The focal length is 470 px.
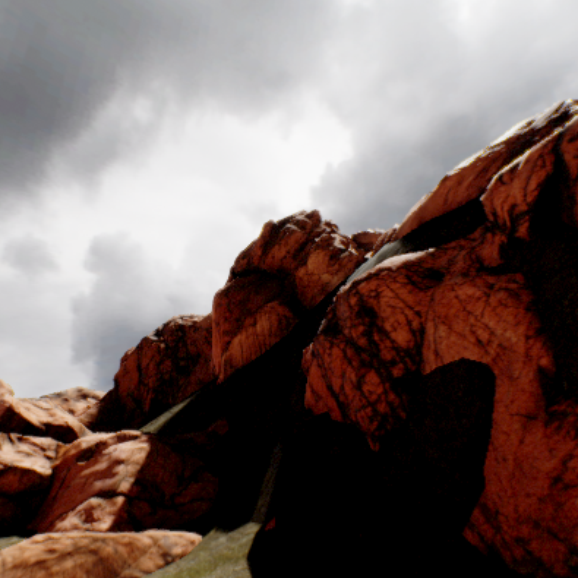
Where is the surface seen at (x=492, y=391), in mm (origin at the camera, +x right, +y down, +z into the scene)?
(4030, 2088, 10250)

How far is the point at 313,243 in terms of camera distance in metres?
28.3

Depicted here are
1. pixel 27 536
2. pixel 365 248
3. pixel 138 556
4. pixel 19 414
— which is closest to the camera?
pixel 138 556

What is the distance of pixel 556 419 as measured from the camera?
8836mm

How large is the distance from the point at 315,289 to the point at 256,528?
15.7 metres

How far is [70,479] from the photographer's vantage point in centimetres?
1905

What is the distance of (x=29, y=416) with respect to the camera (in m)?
24.2

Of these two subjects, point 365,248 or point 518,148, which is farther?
point 365,248

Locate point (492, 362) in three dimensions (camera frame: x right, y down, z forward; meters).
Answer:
(4.14, 1.53, 10.54)

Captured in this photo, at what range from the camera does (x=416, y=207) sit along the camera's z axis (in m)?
18.7

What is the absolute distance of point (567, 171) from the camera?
1090 centimetres

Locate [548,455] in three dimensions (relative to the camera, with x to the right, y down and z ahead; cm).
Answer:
(424, 280, 858)

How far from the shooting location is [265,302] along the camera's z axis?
30471mm

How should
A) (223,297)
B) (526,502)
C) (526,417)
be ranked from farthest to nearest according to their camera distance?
(223,297)
(526,417)
(526,502)

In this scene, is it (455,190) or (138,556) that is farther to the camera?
(455,190)

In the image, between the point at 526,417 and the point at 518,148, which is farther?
the point at 518,148

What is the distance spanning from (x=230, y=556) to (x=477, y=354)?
8022 millimetres

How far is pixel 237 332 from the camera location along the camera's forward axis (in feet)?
96.4

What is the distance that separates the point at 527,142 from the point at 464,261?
508cm

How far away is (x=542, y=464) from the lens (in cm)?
856

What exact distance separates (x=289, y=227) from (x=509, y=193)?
19846mm

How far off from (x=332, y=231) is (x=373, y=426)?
19.0 meters

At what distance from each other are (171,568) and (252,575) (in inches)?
97.5
